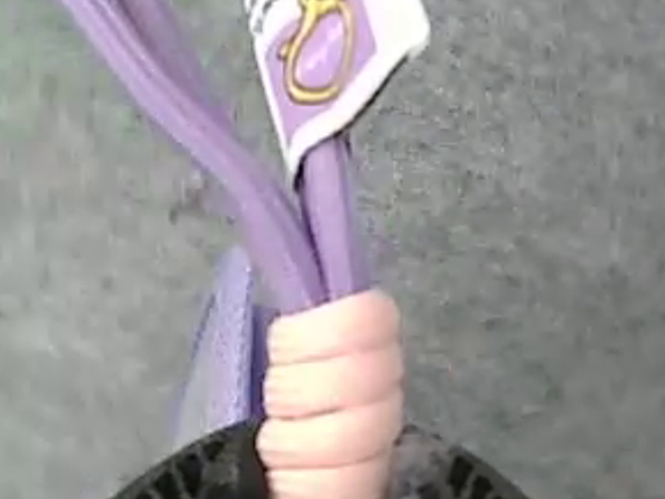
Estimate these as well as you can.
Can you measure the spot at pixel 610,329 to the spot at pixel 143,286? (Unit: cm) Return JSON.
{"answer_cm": 15.3}

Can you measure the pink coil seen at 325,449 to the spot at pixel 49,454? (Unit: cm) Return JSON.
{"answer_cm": 24.6}

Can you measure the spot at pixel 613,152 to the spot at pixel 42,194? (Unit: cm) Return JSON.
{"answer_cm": 19.1}

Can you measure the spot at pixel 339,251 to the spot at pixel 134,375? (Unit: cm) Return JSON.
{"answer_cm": 23.2}

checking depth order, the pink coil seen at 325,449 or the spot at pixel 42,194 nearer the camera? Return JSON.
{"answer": "pink coil seen at 325,449"}

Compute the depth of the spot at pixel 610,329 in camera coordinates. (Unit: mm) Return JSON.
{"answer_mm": 315}

